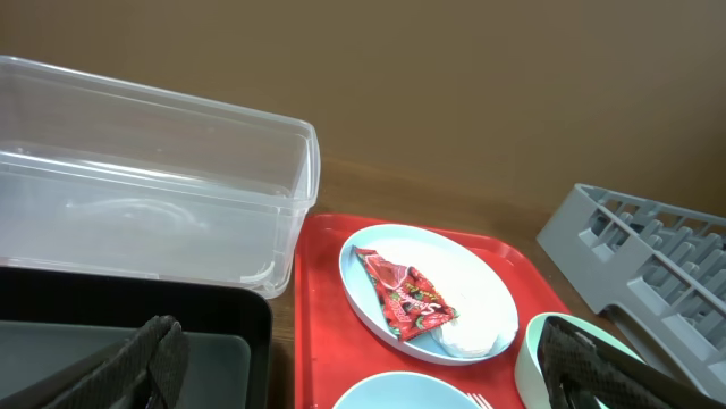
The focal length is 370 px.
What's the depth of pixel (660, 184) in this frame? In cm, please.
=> 68.3 centimeters
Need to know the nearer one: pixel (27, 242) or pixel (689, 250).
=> pixel (27, 242)
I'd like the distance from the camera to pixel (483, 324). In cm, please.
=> 35.7 centimeters
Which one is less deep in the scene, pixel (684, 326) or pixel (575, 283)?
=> pixel (684, 326)
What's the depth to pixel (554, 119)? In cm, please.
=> 59.9 centimeters
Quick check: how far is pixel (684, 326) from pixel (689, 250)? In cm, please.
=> 25.3 centimeters
